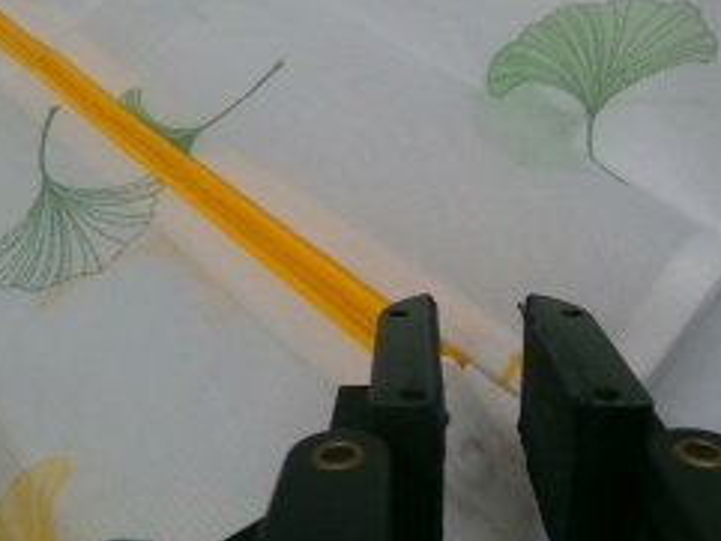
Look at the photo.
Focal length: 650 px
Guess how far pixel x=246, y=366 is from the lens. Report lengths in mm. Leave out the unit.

147

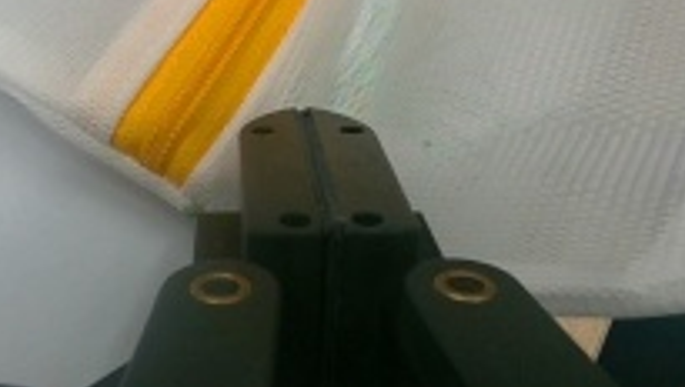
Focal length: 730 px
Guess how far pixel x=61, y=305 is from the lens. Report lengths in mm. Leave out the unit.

103

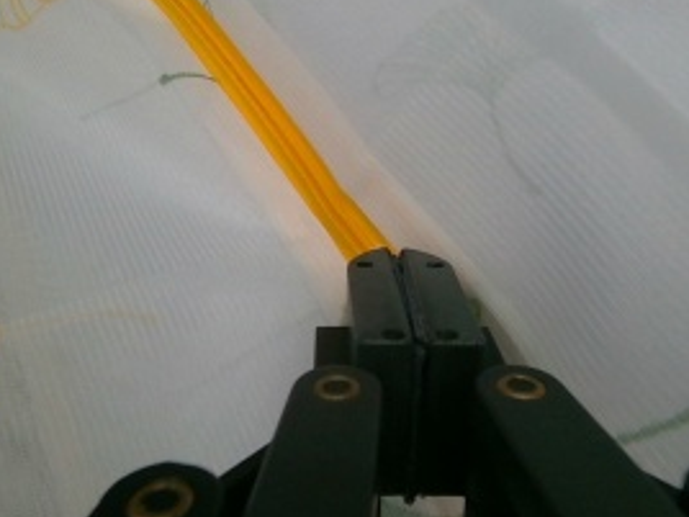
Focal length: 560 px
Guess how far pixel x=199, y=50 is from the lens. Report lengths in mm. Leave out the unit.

155

